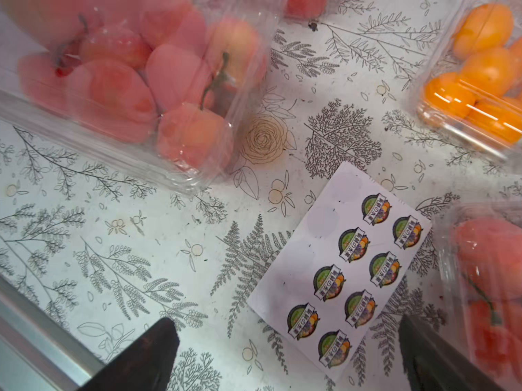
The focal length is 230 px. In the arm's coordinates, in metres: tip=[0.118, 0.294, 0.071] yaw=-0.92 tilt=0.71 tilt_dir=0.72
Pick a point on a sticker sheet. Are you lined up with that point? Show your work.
Sticker sheet: pixel (328, 284)
Where the gripper would land, going straight down: (293, 305)
Offset right in the image ≈ 0.025 m
Offset up in the image ≈ 0.013 m
Image right, in the arm's axes = (cos(yaw), sin(yaw)) = (cos(-0.92), sin(-0.92)) = (0.606, -0.796)
Image up, in the arm's axes = (-sin(yaw), cos(yaw)) = (0.796, 0.606)
Move = offset right × image right + offset up × image up = 0.025 × (0.606, -0.796) + 0.013 × (0.796, 0.606) = (0.025, -0.012) m
Goal = tip + move = (0.118, 0.294) + (0.025, -0.012) = (0.143, 0.282) m
Distance to move = √(0.025² + (-0.012)²) = 0.028 m
Lined up (within 0.02 m)? 0.028 ≥ 0.02, so no
